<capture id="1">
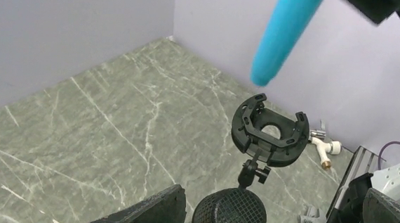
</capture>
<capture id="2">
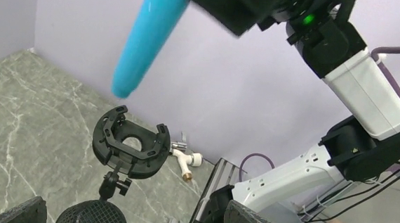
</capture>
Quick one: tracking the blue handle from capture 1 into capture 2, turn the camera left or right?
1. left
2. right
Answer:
1
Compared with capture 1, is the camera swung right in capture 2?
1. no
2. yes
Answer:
2
